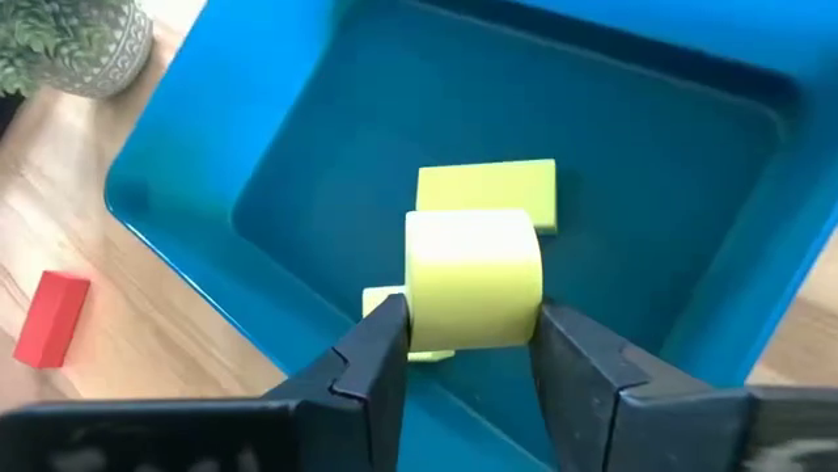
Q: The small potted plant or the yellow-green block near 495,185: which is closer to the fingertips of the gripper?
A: the yellow-green block
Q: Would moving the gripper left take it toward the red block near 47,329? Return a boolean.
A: true
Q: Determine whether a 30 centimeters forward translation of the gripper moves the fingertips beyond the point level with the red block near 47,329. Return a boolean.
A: true
